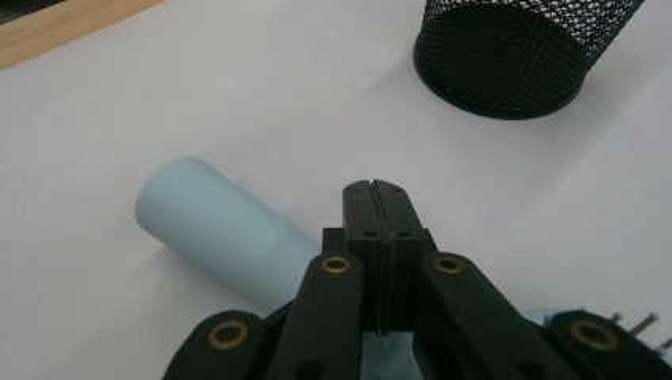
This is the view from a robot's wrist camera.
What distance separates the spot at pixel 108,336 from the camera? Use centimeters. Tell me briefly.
I'd say 11.2 centimeters.

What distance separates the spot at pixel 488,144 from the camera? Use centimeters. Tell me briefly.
I'd say 14.8 centimeters.

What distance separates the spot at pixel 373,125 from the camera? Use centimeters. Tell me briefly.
I'd say 15.6 centimeters.

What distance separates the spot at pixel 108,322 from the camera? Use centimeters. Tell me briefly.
I'd say 11.4 centimeters.

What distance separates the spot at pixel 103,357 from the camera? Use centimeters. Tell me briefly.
I'd say 10.9 centimeters.

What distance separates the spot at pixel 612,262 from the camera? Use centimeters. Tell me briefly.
I'd say 11.9 centimeters.

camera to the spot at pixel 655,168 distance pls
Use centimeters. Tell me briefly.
The depth is 13.9 centimeters.

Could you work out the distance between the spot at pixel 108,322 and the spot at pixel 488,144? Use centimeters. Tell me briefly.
roughly 16.0 centimeters

